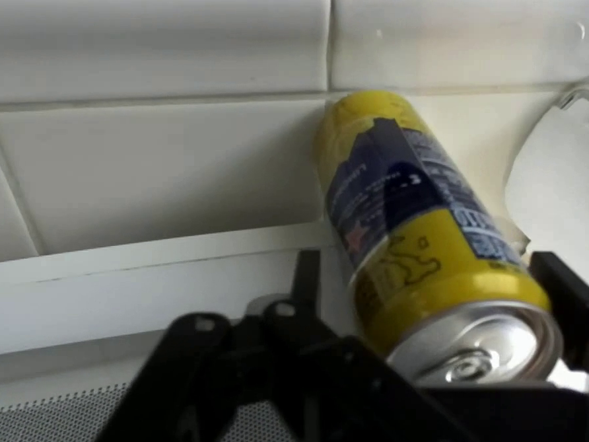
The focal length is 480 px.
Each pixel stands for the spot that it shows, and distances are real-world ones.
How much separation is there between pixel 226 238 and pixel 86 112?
8.4 centimetres

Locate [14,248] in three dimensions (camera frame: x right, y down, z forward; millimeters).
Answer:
(-146, 14, 267)

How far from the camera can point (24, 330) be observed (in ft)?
0.678

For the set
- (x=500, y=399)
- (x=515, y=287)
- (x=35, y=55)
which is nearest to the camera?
(x=500, y=399)

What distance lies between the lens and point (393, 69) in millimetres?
226

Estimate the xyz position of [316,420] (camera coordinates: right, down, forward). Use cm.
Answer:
(0.5, 4.2, 10.1)

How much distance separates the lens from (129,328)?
203mm

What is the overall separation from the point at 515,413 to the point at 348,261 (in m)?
0.080

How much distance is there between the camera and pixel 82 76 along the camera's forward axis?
21.7 cm

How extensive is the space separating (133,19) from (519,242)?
0.248m

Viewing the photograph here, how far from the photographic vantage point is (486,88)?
23.5 cm

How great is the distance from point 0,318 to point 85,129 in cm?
8.9

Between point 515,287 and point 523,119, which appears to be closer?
point 515,287

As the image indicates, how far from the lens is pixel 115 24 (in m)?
0.205

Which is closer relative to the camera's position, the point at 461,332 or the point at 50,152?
the point at 461,332

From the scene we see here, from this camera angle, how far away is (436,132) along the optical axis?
0.811 feet

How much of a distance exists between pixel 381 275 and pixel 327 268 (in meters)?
0.090

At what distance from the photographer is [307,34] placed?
21.3cm

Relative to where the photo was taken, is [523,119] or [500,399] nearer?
[500,399]

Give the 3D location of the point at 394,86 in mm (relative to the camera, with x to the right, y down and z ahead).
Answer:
(48, -65, 230)

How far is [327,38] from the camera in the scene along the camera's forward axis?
21.5 centimetres

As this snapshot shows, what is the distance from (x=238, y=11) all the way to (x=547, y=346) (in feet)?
0.564

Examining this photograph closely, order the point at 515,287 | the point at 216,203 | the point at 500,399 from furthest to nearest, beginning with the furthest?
the point at 216,203 → the point at 515,287 → the point at 500,399
